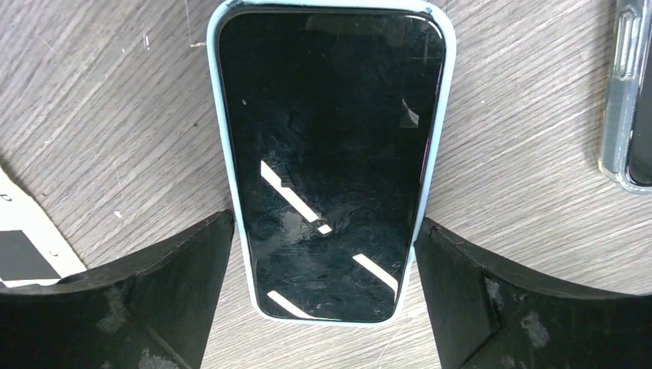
Q1. Is the arm lined up on the phone at <331, 69>, give or take 2 inches? Answer yes or no.
A1. No.

